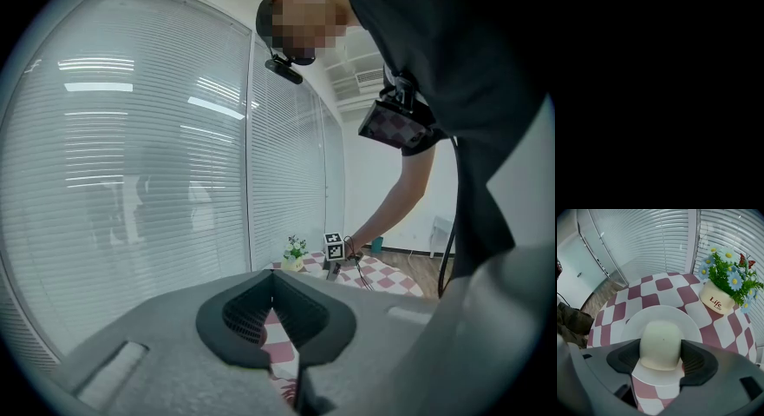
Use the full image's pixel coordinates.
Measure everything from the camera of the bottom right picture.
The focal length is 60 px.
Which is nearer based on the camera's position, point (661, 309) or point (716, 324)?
point (661, 309)

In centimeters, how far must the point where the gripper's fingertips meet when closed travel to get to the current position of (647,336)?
2.9

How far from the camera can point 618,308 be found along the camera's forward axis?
22.7 centimetres

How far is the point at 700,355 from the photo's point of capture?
0.046 m

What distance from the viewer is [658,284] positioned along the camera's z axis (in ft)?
0.824

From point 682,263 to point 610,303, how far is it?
0.440 metres

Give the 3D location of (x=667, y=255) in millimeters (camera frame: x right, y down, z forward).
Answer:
(43, -343, 279)

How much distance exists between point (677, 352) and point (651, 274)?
605 millimetres

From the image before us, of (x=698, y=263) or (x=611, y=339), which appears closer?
(x=611, y=339)

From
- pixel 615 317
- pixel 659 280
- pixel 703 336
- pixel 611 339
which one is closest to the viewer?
pixel 703 336

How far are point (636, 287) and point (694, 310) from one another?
10.22 inches

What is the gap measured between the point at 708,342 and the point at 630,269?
0.929m

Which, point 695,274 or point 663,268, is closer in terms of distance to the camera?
point 695,274

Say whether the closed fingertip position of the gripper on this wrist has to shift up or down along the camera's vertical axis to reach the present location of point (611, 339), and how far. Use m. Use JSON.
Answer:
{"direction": "down", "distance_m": 0.044}

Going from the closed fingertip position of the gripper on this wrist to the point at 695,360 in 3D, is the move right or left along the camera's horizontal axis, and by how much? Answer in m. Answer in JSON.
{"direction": "right", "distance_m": 0.042}

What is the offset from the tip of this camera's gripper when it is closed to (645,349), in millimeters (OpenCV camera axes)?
(-18, 4, -26)

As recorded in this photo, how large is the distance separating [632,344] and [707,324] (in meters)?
0.191

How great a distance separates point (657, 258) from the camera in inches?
13.18

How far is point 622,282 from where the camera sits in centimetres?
130.6

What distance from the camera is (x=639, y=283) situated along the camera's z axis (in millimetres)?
278

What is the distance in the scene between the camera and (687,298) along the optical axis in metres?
0.201

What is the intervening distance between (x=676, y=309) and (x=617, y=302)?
27.2 centimetres

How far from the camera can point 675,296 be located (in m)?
0.211

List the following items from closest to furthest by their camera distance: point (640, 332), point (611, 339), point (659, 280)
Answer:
point (640, 332) → point (611, 339) → point (659, 280)

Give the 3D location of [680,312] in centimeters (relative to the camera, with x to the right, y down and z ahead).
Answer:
(3.6, 0.0, 10.4)

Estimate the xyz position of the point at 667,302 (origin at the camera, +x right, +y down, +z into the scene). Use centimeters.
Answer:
(2.3, -3.5, 20.5)

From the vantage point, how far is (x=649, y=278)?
28.2 cm
